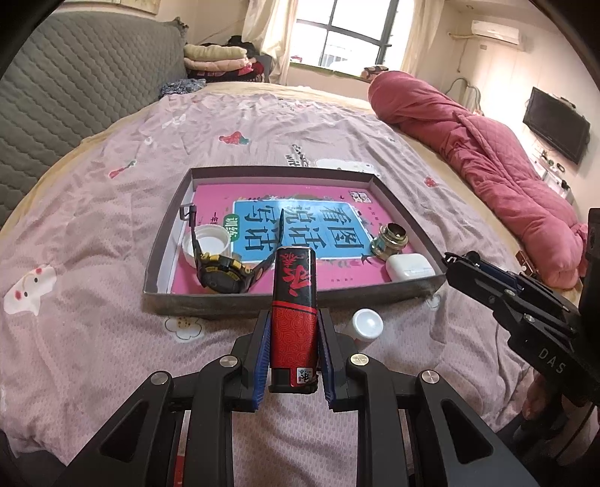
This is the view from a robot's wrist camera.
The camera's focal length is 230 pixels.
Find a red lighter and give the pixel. <294, 311>
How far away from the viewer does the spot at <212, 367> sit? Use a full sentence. The picture puts the spot at <212, 367> at a depth of 7.4 cm.
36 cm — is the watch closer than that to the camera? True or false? true
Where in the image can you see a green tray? No green tray in view, so I can't say.
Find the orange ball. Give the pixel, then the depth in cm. No orange ball in view, so I can't say.
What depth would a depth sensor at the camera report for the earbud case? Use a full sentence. Measured from the camera, the earbud case is 22.6 cm away.
